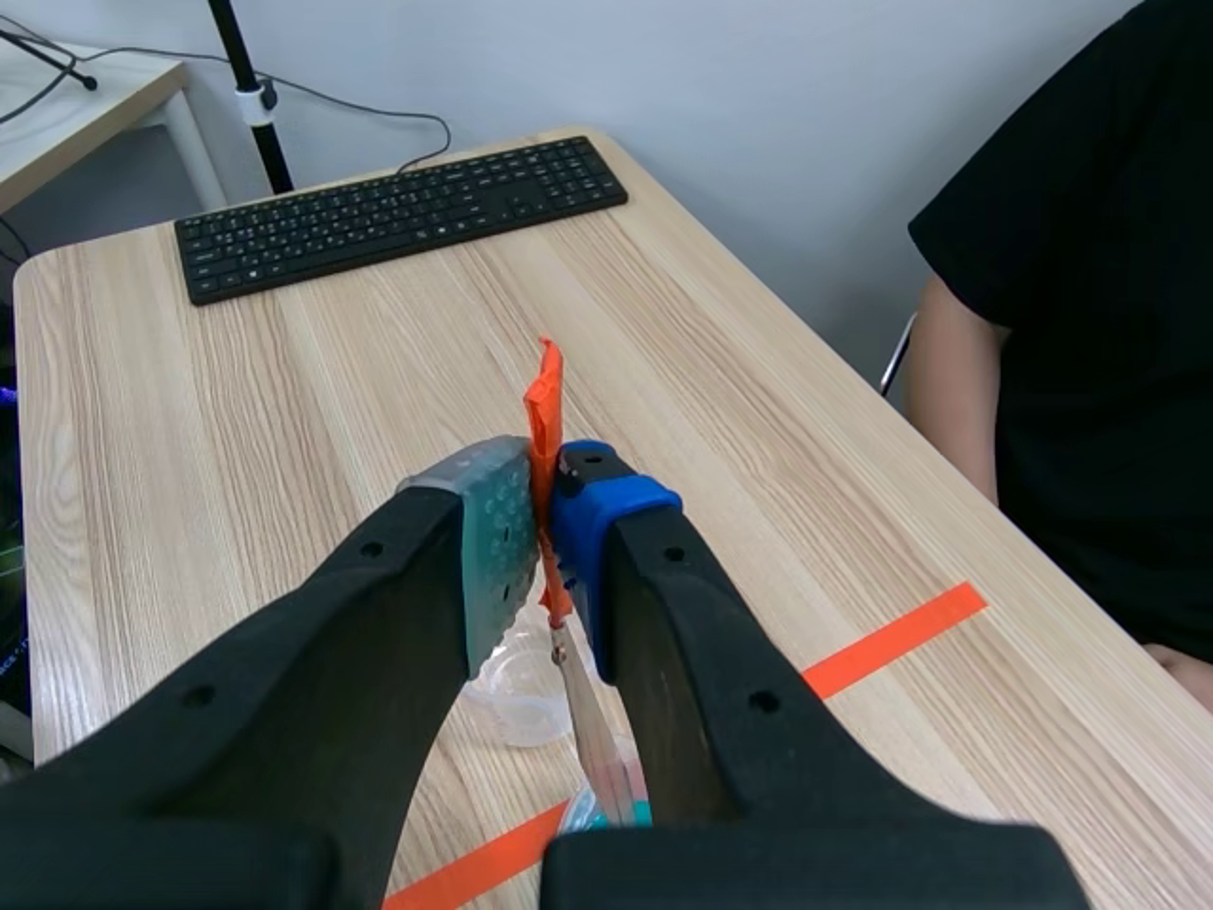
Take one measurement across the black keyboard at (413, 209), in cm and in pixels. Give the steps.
True span ≈ 42.0 cm
Edge pixels: (183, 264), (604, 164)
Apparent span = √((604 - 183)² + (264 - 164)²) = 433 px
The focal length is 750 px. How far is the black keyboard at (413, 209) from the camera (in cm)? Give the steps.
Depth = focal length × true span / apparent span = 750 × 42.0 / 433 = 72.7 cm
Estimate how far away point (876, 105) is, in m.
0.781
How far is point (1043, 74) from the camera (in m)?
0.721
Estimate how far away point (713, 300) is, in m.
0.675
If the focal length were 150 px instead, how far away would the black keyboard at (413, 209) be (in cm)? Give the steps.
Depth = focal length × true span / apparent span = 150 × 42.0 / 433 = 14.5 cm
